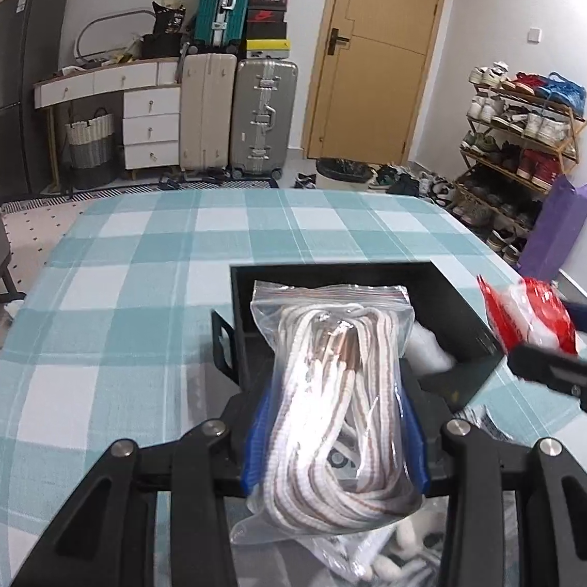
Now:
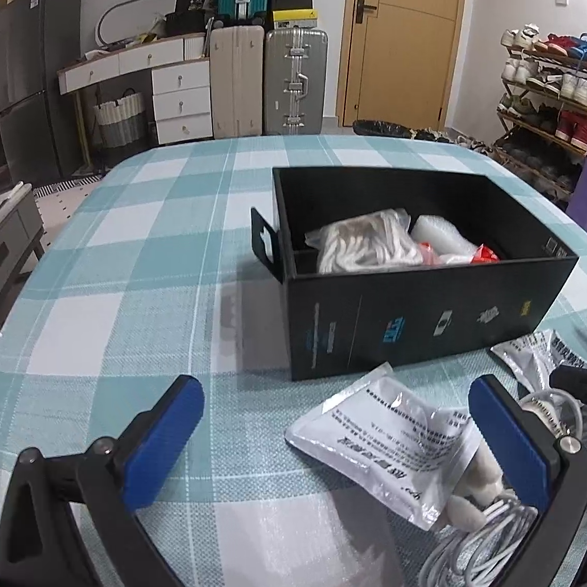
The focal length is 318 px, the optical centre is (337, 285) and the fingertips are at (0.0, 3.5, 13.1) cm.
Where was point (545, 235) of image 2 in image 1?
[480, 329]
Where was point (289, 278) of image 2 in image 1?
[243, 389]
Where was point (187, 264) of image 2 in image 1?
[154, 341]
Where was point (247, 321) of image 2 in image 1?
[210, 404]
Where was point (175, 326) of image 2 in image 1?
[148, 405]
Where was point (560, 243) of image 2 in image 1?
[491, 338]
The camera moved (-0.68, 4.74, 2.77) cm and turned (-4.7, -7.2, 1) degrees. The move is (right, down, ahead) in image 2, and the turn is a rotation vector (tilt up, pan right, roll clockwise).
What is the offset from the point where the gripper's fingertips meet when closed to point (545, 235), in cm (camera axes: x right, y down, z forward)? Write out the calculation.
Same point in image 1: (480, 329)
Lens distortion: too large to triangulate
Estimated depth ≈ 18.3 cm
Right of the camera ≈ 14.4 cm
Down from the camera ≈ -3.4 cm
From the fingertips = (right, down, depth) - fingertips = (14.4, -3.4, 18.3) - (0.0, 3.5, 13.1) = (14.4, -6.9, 5.2) cm
Between the fingers? no
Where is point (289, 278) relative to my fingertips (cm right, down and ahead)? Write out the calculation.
Same point in image 1: (243, 389)
Lens distortion: too large to triangulate
Estimated depth ≈ 11.9 cm
Right of the camera = (x - centre x) × depth / focal length = (289 - 337) × 11.9 / 318 = -1.8 cm
Down from the camera = (y - centre y) × depth / focal length = (278 - 285) × 11.9 / 318 = -0.3 cm
From the fingertips = (right, down, depth) - fingertips = (-1.8, -0.3, 11.9) - (0.0, 3.5, 13.1) = (-1.8, -3.8, -1.2) cm
Between the fingers? no
